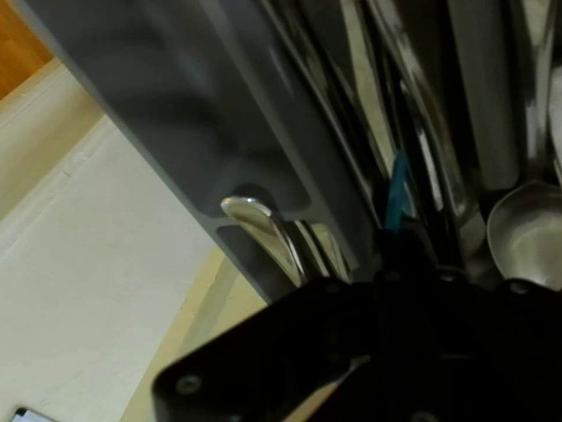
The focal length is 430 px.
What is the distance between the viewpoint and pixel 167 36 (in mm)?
183

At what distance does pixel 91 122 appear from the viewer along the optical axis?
4.900 feet

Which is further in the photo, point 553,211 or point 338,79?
point 553,211

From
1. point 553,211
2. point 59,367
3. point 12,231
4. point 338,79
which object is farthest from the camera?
point 59,367

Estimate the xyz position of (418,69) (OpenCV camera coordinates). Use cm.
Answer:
(4.3, -4.4, 13.2)

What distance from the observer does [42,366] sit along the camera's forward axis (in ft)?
4.344

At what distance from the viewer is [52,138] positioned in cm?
138.2

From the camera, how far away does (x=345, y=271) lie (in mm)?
237

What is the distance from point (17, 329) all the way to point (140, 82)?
1.346 m

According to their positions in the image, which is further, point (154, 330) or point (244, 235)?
point (154, 330)

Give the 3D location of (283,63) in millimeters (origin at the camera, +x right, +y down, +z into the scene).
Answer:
(1, -49, 144)

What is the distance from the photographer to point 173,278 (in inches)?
69.09

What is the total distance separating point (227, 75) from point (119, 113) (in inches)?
1.92

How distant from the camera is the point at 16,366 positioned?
1.266 metres

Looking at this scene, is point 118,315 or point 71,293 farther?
point 118,315

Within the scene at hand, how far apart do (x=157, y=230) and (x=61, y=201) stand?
1.263 feet

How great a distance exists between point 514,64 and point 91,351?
5.150 ft

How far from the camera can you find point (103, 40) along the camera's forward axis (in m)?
0.163

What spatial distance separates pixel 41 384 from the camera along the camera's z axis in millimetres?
1315

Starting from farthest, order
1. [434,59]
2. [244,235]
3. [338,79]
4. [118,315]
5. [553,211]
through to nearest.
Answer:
[118,315]
[244,235]
[553,211]
[338,79]
[434,59]

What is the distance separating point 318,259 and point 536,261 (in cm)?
11.0

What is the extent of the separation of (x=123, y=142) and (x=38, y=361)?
74.8 cm

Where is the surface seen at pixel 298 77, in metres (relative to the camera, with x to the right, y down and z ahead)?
(0.006, -0.047, 0.151)
